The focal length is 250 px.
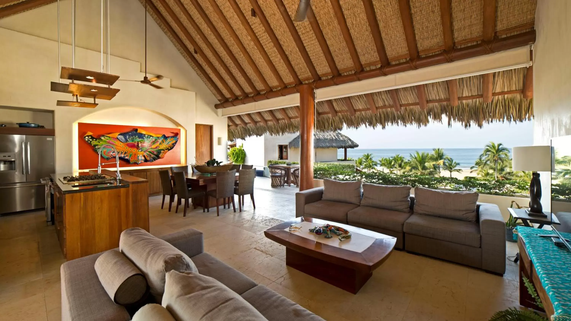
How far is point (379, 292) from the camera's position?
2.32 m

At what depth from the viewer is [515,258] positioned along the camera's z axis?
290 cm

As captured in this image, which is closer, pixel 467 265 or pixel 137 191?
pixel 467 265

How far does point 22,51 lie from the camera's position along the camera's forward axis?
5055 millimetres

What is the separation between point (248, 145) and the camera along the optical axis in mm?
14797

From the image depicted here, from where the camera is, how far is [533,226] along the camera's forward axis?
12.6 ft

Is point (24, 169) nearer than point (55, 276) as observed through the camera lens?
No

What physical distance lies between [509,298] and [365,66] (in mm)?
4308

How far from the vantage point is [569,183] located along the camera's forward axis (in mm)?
1689

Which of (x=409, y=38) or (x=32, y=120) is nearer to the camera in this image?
(x=409, y=38)

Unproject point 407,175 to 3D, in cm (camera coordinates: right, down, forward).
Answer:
(242, 30, 502)

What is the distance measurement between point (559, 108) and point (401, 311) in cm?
240

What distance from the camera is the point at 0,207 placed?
4.77m

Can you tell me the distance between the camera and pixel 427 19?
407 cm

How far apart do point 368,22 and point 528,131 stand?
3.36 m

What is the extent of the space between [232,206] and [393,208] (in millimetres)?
3310

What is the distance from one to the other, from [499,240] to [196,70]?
8361 millimetres

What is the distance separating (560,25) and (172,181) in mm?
6220

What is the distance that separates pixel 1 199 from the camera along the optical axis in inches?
188

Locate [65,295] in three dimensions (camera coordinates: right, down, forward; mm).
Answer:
(-1220, 748, 1399)

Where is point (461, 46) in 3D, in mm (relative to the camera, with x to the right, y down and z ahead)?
(2925, -1897, 4195)

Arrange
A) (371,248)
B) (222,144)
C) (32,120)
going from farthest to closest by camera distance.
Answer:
(222,144) → (32,120) → (371,248)

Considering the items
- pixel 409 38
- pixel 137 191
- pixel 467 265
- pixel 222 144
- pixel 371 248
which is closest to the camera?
pixel 371 248
